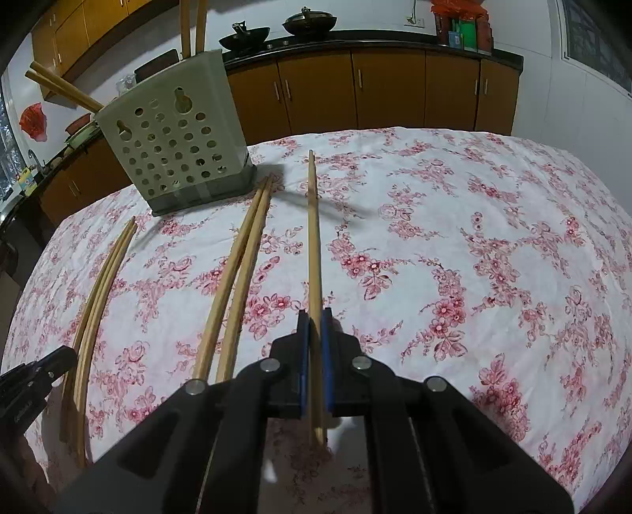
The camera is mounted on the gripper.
Check whether the distance from the camera to the spot at pixel [412, 386] is below 44 mm.
No
What distance separates the spot at pixel [354, 239] from the camera? Roughly is fine.
172 mm
Estimate how far from the lens the spot at pixel [401, 186] is. Roughly is fine.
207 mm
How far away from the viewer does the spot at pixel [382, 194] sit? Roughly is fine.
202 mm
How far does the camera sit from the spot at pixel [280, 354]? Roughly is fine.
88 mm
What is the Euclidean distance between the spot at pixel [412, 386] and the spot at pixel [280, 354]? Roughly is fine.
51 mm
Which lies at the greater depth: the spot at pixel [219, 161] or the spot at pixel [259, 368]?
The spot at pixel [219, 161]
The spot at pixel [354, 239] and the spot at pixel [401, 186]: distance? Roughly is fine.
81 mm
